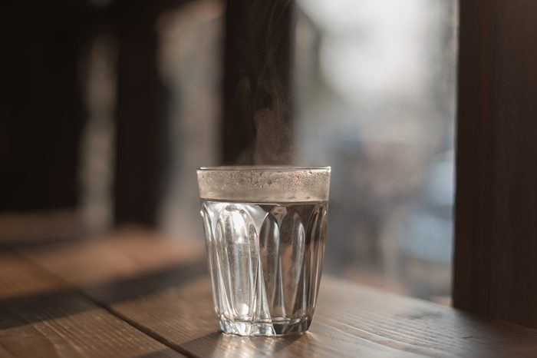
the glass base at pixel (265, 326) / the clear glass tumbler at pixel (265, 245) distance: 1.8 in
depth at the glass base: 21.9 in
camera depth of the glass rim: 22.2 in
